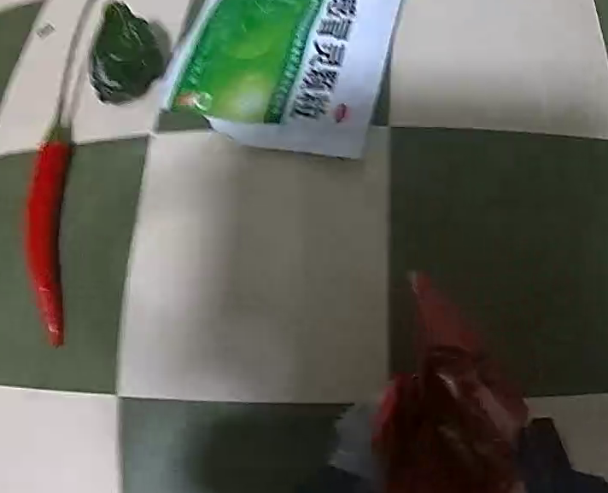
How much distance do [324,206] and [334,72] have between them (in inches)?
2.18

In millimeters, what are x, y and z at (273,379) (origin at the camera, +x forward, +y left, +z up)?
(161, 10, -41)

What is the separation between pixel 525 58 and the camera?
0.625 feet

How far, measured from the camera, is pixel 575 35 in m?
0.19

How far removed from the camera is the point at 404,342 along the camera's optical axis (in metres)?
0.16

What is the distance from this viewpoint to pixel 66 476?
0.517 ft

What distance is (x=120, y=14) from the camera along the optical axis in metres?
0.21

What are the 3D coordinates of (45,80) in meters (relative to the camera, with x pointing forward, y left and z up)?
(0.214, 0.123, 0.075)

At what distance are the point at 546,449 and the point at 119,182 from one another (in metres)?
0.17

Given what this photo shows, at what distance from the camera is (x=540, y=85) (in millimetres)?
185

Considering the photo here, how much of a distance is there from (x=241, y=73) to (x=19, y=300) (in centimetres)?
12.0

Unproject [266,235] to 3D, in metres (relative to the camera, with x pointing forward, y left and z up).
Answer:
(0.178, 0.013, 0.004)

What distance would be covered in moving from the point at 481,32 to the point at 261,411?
0.549 feet

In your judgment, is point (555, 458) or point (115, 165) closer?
point (555, 458)

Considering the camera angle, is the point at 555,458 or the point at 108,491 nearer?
the point at 555,458

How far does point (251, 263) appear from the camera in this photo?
0.17 meters

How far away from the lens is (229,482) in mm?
153

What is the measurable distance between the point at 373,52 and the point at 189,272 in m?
0.11

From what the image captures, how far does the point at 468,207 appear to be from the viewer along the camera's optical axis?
0.565 feet

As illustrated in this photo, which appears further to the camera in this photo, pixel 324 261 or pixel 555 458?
pixel 324 261
